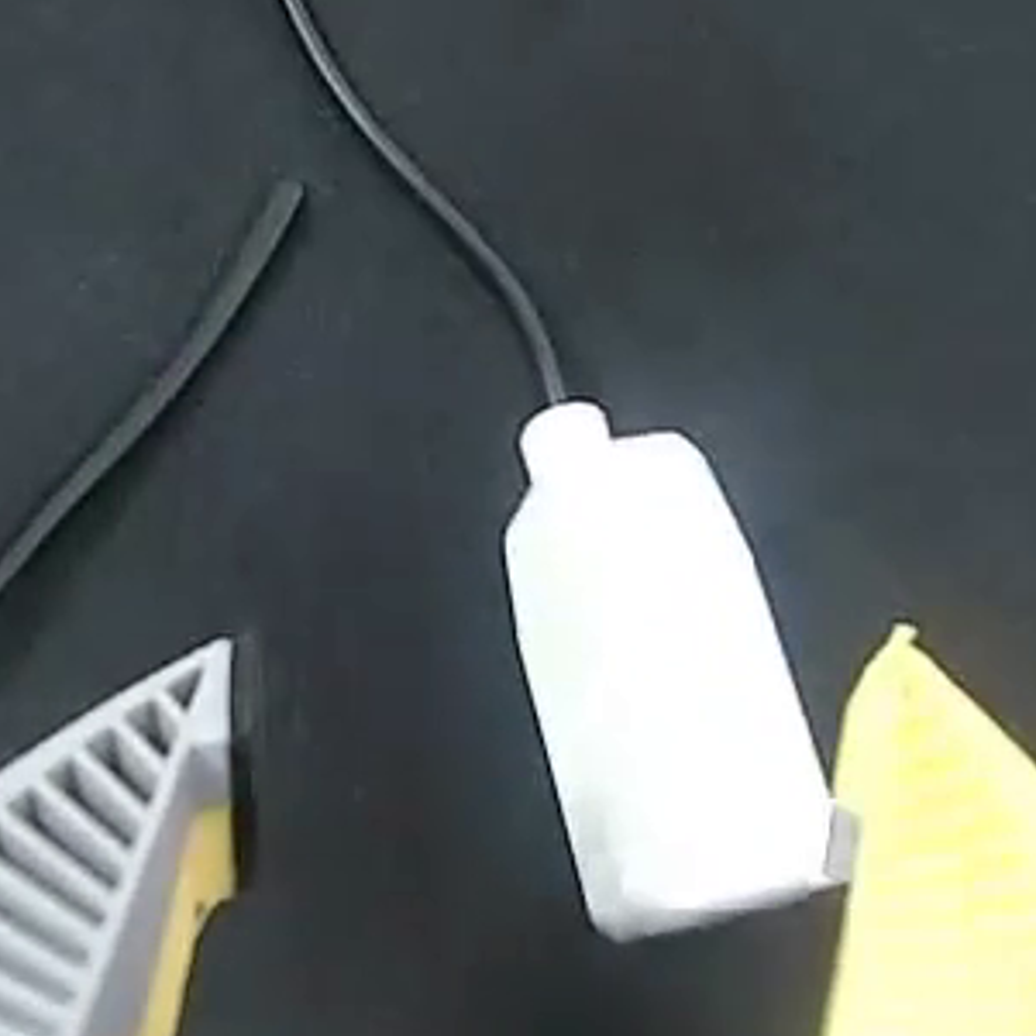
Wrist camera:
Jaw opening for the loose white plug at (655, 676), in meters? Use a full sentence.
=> In reality, the loose white plug at (655, 676) is 0.028 m wide.
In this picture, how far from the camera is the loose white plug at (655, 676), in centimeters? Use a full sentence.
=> The distance between the lens and the loose white plug at (655, 676) is 16.4 cm.
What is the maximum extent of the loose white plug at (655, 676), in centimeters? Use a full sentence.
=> In real life, the loose white plug at (655, 676) is about 5.7 cm long.
